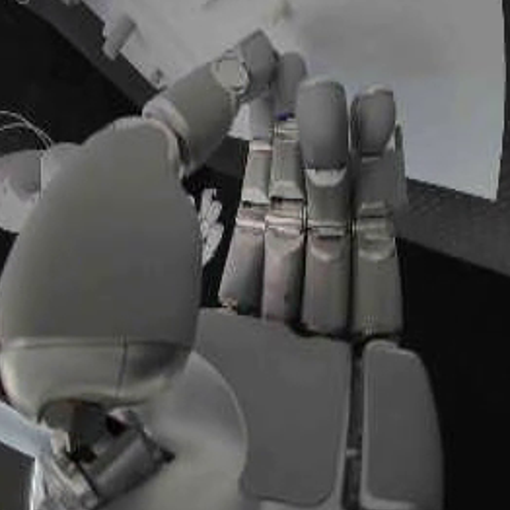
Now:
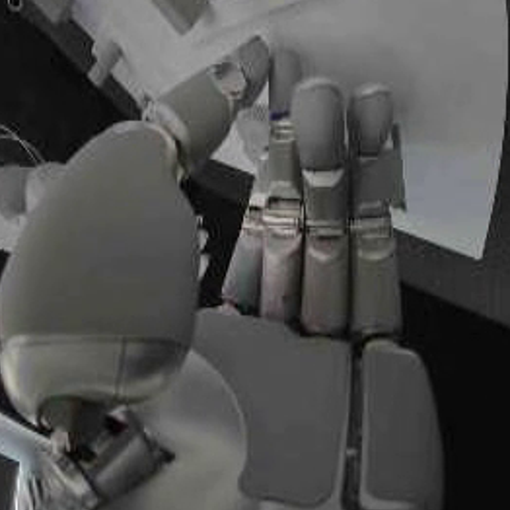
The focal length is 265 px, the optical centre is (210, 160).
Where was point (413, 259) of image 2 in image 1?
[422, 217]
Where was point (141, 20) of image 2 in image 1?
out of view
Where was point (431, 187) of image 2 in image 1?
[442, 126]
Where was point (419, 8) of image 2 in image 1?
out of view
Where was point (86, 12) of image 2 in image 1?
out of view
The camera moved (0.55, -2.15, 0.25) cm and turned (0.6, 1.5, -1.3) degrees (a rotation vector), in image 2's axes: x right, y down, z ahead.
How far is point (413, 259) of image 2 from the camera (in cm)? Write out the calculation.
Match in image 1: (422, 217)
Lens distortion: too large to triangulate
Depth by eye ≈ 16.3 cm
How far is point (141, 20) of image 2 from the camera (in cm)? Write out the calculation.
Match in image 1: out of view, so can't triangulate
Depth by eye ≈ 17.4 cm
